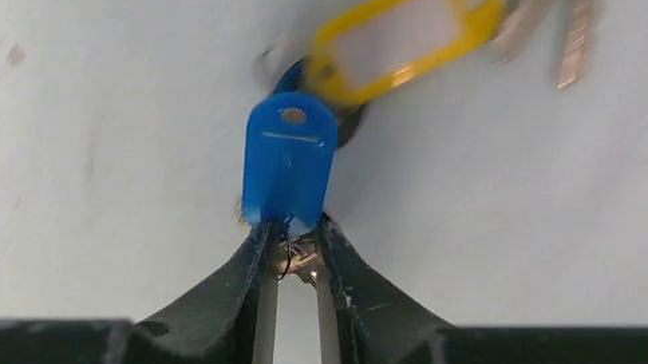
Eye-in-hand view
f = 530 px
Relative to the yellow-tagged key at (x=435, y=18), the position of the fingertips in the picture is lower.
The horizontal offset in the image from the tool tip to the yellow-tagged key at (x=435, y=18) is 34 millimetres right.
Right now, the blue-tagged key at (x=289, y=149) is 30 millimetres from the gripper tips.
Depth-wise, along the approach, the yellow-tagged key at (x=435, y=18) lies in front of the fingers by 27 millimetres.
